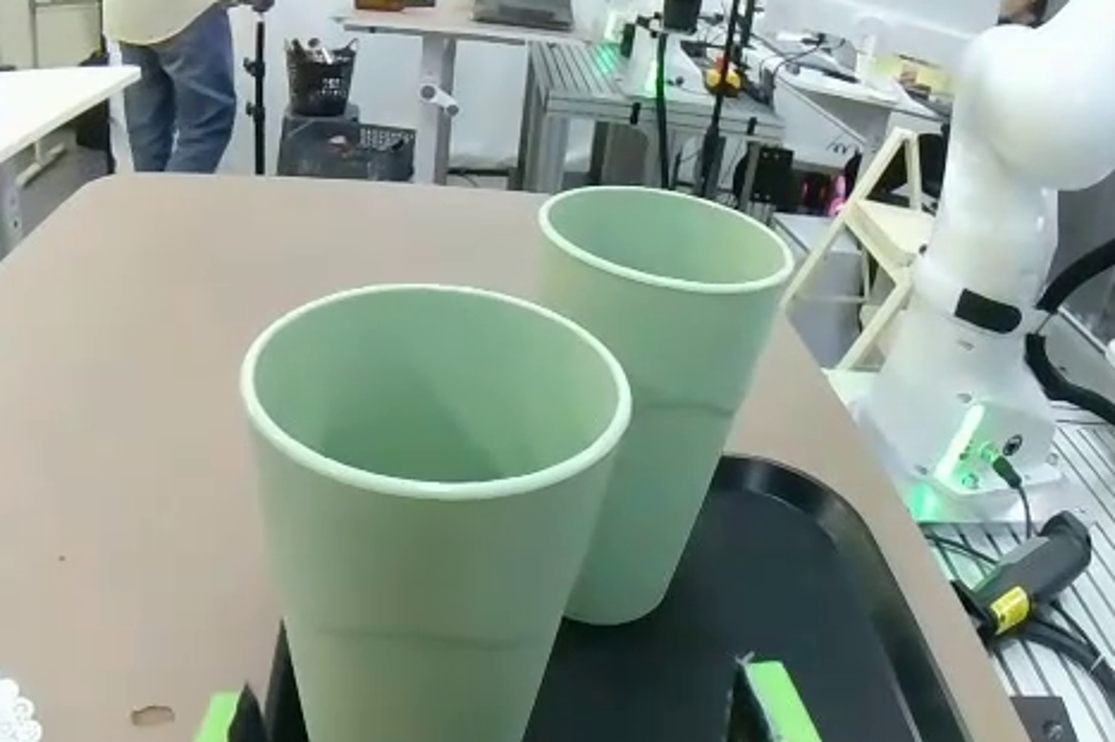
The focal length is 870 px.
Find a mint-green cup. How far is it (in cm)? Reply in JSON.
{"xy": [636, 280], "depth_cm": 24.7}
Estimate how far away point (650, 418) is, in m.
0.28
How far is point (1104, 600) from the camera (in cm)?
59.5
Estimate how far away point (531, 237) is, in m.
0.68
